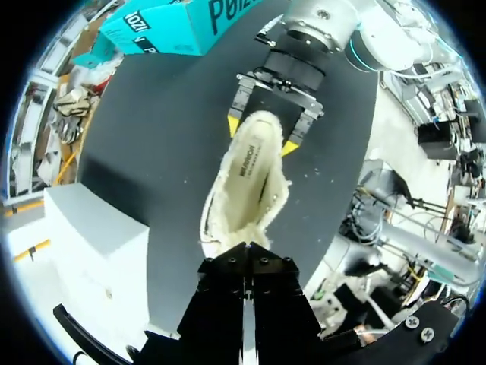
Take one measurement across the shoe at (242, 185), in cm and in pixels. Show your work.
Actual size ≈ 9.0 cm
Edges: (216, 176), (285, 202)
Size in the image = √((285 - 216)² + (202 - 176)²) = 74 px
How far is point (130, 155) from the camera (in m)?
0.26
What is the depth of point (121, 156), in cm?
25.7
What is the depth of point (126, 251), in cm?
20.6
